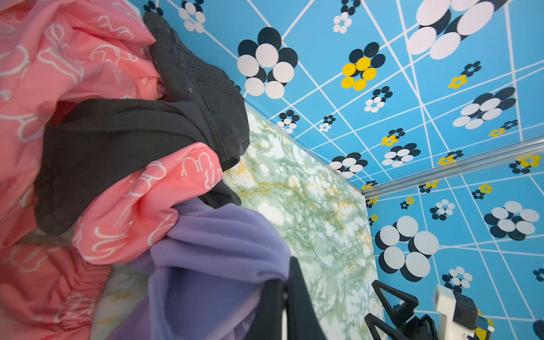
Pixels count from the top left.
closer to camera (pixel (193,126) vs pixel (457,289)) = pixel (193,126)
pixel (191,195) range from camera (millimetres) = 162
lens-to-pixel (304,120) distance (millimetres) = 618
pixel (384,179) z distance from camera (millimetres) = 857
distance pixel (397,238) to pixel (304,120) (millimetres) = 600
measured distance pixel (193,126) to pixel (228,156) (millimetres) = 71
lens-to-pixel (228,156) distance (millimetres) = 315
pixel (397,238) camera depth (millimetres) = 780
